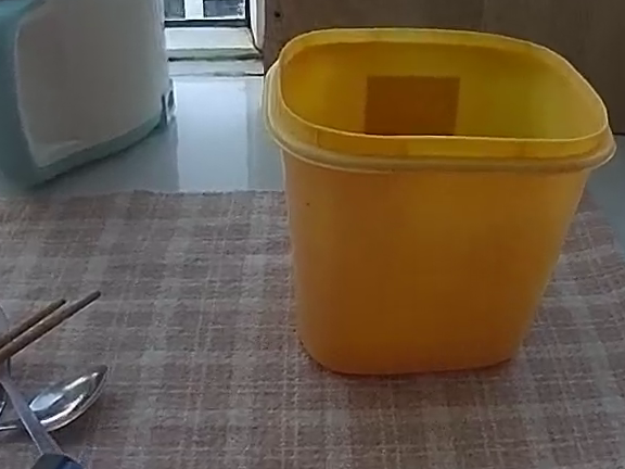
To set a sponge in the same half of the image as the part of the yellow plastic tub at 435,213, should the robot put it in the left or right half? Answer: right
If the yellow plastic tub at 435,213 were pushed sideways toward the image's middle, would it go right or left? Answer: left
